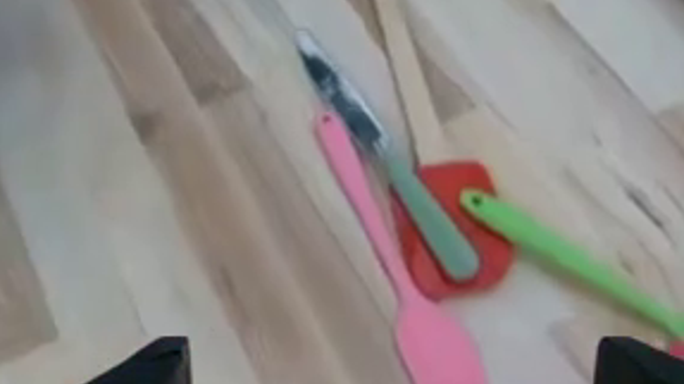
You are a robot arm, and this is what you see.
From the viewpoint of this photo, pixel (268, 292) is 0.435 m away.
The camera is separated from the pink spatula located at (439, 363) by 0.414 m.
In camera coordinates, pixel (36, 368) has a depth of 0.407 m.
